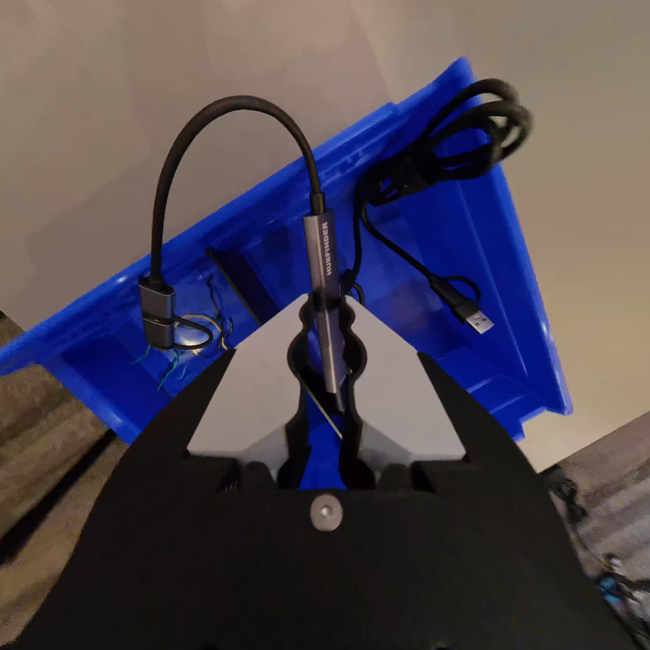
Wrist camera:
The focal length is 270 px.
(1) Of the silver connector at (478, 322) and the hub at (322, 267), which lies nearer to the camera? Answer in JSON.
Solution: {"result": "hub"}
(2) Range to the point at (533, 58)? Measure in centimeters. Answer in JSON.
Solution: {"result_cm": 20.4}
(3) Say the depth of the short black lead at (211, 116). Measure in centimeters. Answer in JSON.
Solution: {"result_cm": 10.1}
